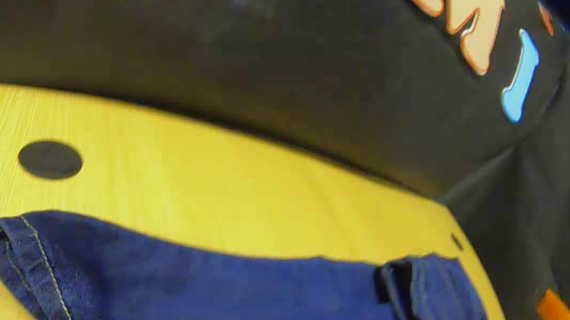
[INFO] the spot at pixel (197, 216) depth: 10.4 inches.
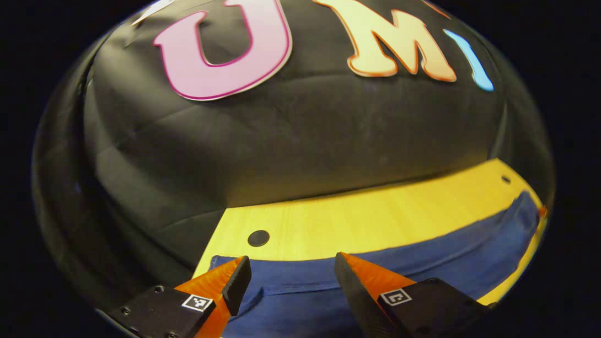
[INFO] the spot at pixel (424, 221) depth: 11.7 inches.
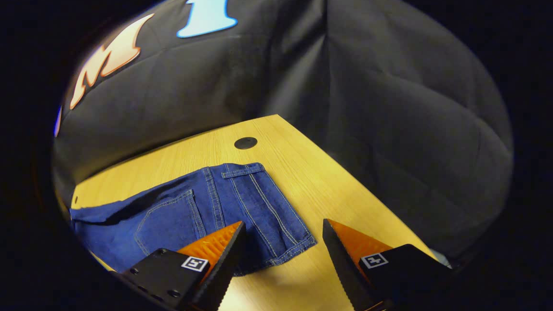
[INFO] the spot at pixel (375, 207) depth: 7.0 inches.
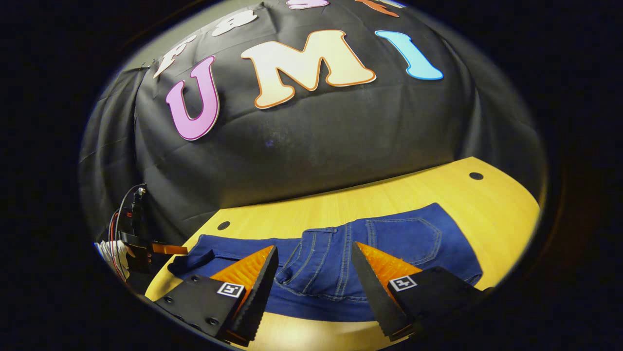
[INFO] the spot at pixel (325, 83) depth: 14.3 inches.
